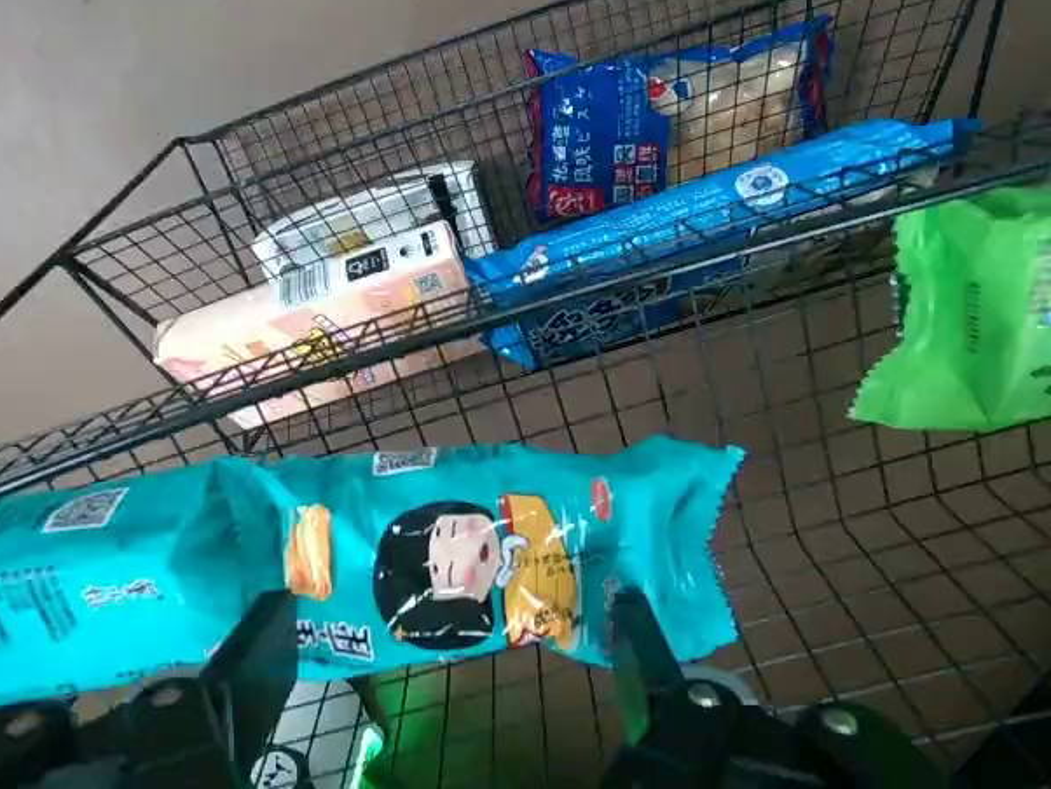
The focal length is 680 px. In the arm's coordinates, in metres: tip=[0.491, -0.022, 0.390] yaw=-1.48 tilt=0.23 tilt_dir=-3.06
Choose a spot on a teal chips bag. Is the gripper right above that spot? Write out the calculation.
Teal chips bag: pixel (458, 557)
Going straight down, the gripper lands at: (457, 609)
Offset right in the picture ≈ 0.002 m
Offset up in the picture ≈ 0.018 m
Picture right, in the arm's axes = (cos(yaw), sin(yaw)) = (cos(-1.48), sin(-1.48)) = (0.091, -0.996)
Picture up, in the arm's axes = (-sin(yaw), cos(yaw)) = (0.996, 0.091)
Move = offset right × picture right + offset up × picture up = 0.002 × (0.091, -0.996) + 0.018 × (0.996, 0.091) = (0.018, 0.000) m
Target = tip + move = (0.491, -0.022) + (0.018, 0.000) = (0.509, -0.022) m
Length of the move = √(0.018² + 0.000²) = 0.018 m
Lined up (within 0.02 m)? 0.018 < 0.02, so yes
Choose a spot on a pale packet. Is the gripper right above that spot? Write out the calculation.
Pale packet: pixel (355, 292)
Going straight down, the gripper lands at: (457, 609)
Offset right in the picture ≈ -0.057 m
Offset up in the picture ≈ 0.032 m
Picture right, in the arm's axes = (cos(yaw), sin(yaw)) = (cos(-1.48), sin(-1.48)) = (0.091, -0.996)
Picture up, in the arm's axes = (-sin(yaw), cos(yaw)) = (0.996, 0.091)
Move = offset right × picture right + offset up × picture up = -0.057 × (0.091, -0.996) + 0.032 × (0.996, 0.091) = (0.027, 0.060) m
Target = tip + move = (0.491, -0.022) + (0.027, 0.060) = (0.518, 0.038) m
Length of the move = √(0.027² + 0.060²) = 0.066 m
Lined up (within 0.02 m)? 0.066 ≥ 0.02, so no
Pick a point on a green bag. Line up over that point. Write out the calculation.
Green bag: pixel (962, 318)
Going straight down, the gripper lands at: (457, 609)
Offset right in the picture ≈ 0.105 m
Offset up in the picture ≈ 0.067 m
Picture right, in the arm's axes = (cos(yaw), sin(yaw)) = (cos(-1.48), sin(-1.48)) = (0.091, -0.996)
Picture up, in the arm's axes = (-sin(yaw), cos(yaw)) = (0.996, 0.091)
Move = offset right × picture right + offset up × picture up = 0.105 × (0.091, -0.996) + 0.067 × (0.996, 0.091) = (0.076, -0.098) m
Target = tip + move = (0.491, -0.022) + (0.076, -0.098) = (0.567, -0.120) m
Length of the move = √(0.076² + (-0.098)²) = 0.124 m
Already lined up (within 0.02 m)? 0.124 ≥ 0.02, so no
